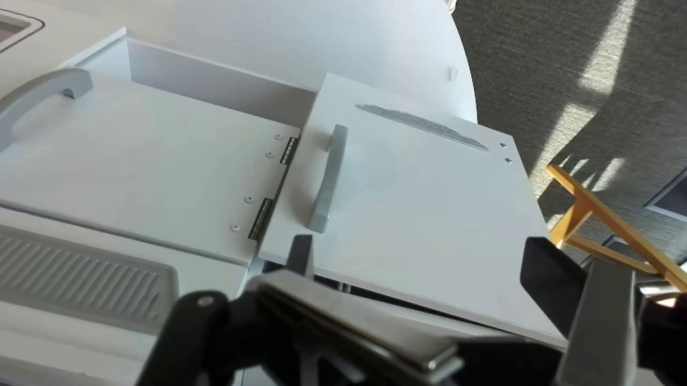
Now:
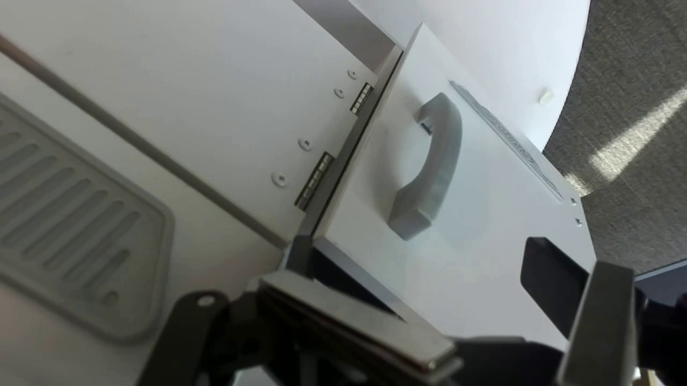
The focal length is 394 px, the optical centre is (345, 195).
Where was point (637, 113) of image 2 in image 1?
[600, 25]
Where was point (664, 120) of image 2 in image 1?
[628, 19]
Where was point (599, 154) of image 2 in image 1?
[585, 76]
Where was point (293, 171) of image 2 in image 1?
[244, 218]
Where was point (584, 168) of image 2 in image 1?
[578, 94]
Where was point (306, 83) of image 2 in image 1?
[243, 159]
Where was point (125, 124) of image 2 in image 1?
[137, 233]
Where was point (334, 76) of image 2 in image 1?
[262, 144]
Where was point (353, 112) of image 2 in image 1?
[283, 163]
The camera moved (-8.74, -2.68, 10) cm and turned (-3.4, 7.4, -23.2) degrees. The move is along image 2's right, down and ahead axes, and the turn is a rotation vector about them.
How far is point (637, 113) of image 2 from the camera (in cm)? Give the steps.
Match in image 1: (600, 25)
Lens distortion: small
Corrected for the turn = (600, 25) rotated by (3.4, -7.4, 23.2) degrees = (584, 111)
Shift in x = 584 - 637 = -53 px
Pixels from centre = 584 - 345 = 239 px
Depth = (focal length * move right - pixels from centre * move ahead) / shift = (394 * (-8.74) - 239 * 10) / (-53) = (-3443.56 - 2390) / (-53) = -5833.56 / (-53) = 110.1 cm
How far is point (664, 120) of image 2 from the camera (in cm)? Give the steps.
Match in image 1: (628, 19)
Lens distortion: small
Corrected for the turn = (628, 19) rotated by (3.4, -7.4, 23.2) degrees = (608, 117)
Shift in x = 608 - 664 = -56 px
Pixels from centre = 608 - 345 = 263 px
Depth = (focal length * move right - pixels from centre * move ahead) / shift = (394 * (-8.74) - 263 * 10) / (-56) = (-3443.56 - 2630) / (-56) = -6073.56 / (-56) = 108.5 cm
